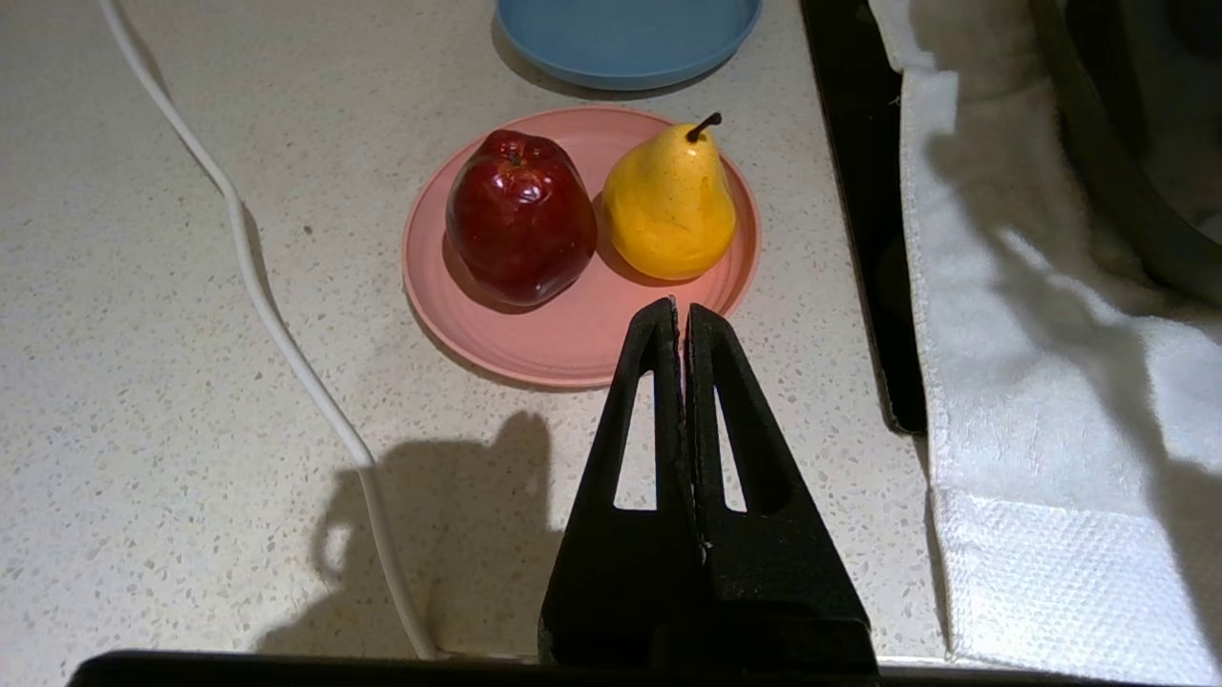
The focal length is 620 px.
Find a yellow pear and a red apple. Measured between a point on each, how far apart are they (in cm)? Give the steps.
Yellow pear: at (668, 204), depth ~ 31.2 cm
Red apple: at (520, 218), depth ~ 28.0 cm
Gap in the image plane ~ 7.1 cm
Depth gap = 31.2 - 28.0 = 3.2 cm
Total distance = sqrt(gap in the image plane**2 + depth gap**2) = sqrt(7.1**2 + 3.2**2) = 7.8 cm
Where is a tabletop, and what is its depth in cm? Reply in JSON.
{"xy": [173, 401], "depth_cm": 32.4}
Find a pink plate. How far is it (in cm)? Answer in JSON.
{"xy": [573, 335], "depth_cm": 33.2}
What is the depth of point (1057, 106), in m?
0.383
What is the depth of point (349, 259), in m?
0.365
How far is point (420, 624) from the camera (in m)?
0.264
